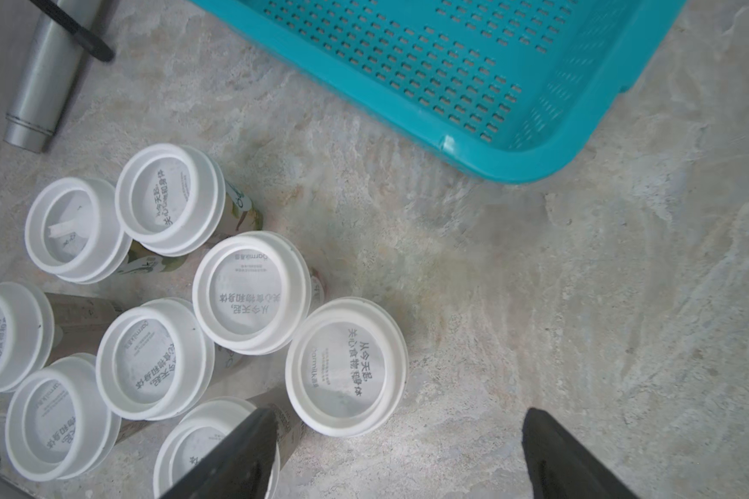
fingertips to the yogurt cup at [180, 209], full move in tool frame pls
(Unit: inches) Answer in JSON. Use signs: + is left and down and forward.
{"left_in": 5.9, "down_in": -1.0, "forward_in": 4.8}
How much more must the gripper move forward for its fingers to be level with the basket at [495, 70]? (Unit: inches) Answer in JSON.
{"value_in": 8.7}
sideways and vertical correction to aim the gripper at the basket at [495, 70]? (Unit: inches) Answer in JSON. Count left and down as positive.
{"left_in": -3.1, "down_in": -4.3}
